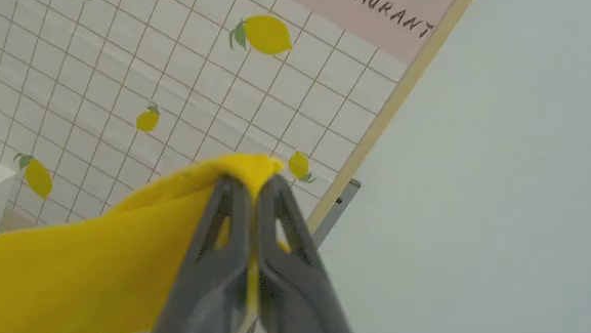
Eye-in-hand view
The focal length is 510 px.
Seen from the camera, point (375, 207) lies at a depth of 95.8 centimetres.
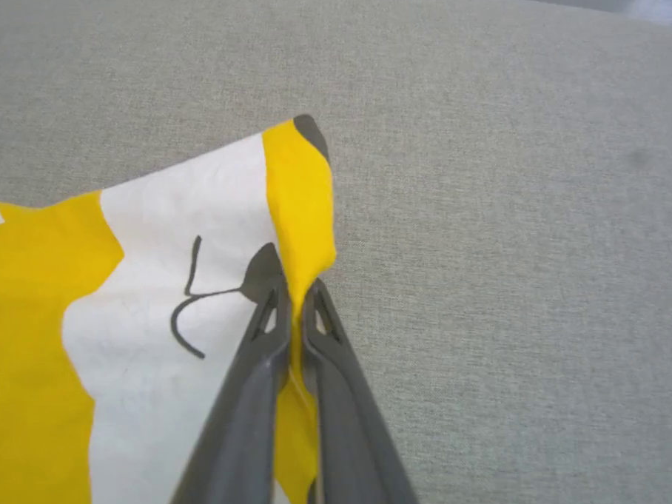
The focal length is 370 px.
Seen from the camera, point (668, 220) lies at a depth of 22.8 centimetres.
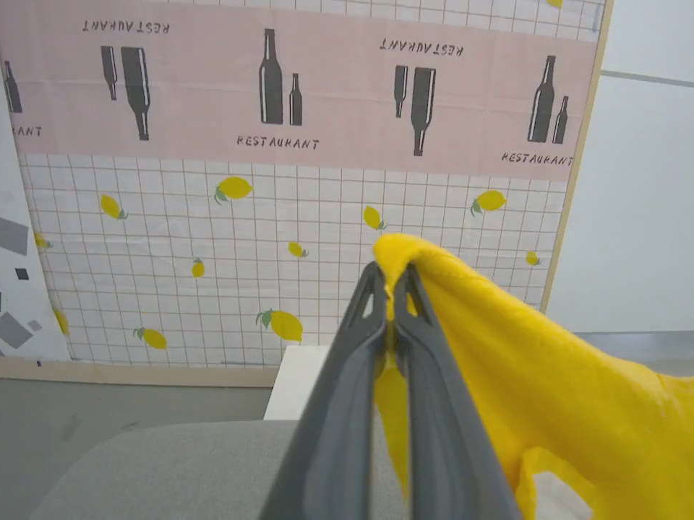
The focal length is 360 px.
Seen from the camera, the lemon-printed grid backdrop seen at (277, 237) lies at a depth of 85.2 centimetres.
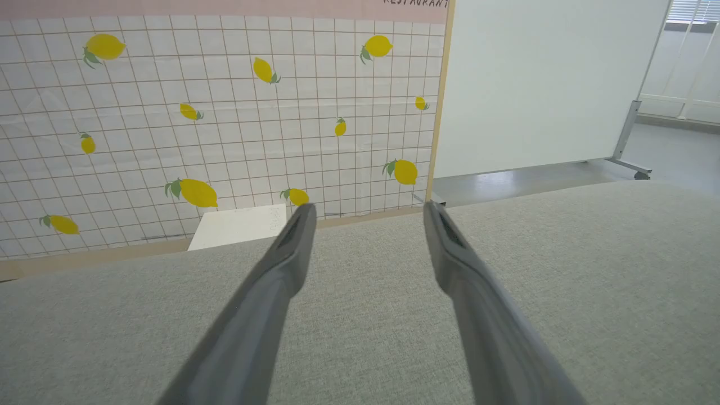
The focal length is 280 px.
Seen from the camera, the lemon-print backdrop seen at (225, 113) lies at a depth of 65.9 centimetres.
